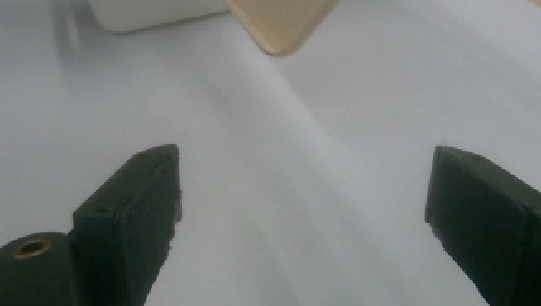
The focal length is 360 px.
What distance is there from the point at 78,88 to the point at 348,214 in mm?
207

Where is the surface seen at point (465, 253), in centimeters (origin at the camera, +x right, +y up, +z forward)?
(4.6, -2.4, 8.5)

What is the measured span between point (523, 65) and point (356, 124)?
0.161m

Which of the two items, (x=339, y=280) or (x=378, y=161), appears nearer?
(x=339, y=280)

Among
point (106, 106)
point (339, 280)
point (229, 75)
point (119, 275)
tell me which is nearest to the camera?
point (119, 275)

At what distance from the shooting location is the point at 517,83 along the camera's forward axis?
10.77 inches

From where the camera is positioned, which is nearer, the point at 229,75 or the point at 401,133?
the point at 401,133

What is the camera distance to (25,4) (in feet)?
1.052

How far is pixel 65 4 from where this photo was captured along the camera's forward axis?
32.2cm

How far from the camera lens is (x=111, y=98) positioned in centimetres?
25.3

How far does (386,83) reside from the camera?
0.883 feet

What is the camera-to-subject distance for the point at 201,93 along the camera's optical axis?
258 mm

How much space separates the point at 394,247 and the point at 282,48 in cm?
12.0

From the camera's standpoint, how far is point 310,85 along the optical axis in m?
0.266

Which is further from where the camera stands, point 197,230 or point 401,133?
point 401,133

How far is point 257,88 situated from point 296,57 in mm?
48

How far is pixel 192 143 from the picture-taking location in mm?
231

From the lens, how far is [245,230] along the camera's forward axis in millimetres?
196

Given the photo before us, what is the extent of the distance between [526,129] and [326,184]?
0.489 feet

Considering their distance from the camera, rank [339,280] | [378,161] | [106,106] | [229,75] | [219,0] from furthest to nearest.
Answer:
[219,0]
[229,75]
[106,106]
[378,161]
[339,280]

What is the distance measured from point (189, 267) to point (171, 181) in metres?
0.108

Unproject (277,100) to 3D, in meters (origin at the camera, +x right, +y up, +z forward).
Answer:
(0.005, 0.038, 0.256)

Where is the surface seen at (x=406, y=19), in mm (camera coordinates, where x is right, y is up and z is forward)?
(123, 122, 322)
